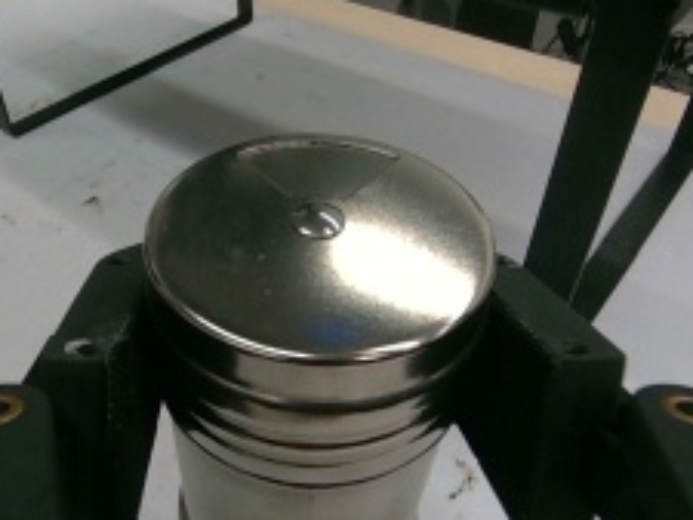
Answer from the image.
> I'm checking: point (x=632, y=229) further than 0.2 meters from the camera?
yes
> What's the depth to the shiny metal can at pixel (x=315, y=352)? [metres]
0.058 meters
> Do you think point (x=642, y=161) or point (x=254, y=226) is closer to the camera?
point (x=254, y=226)
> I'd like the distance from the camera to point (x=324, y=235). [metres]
0.068 meters
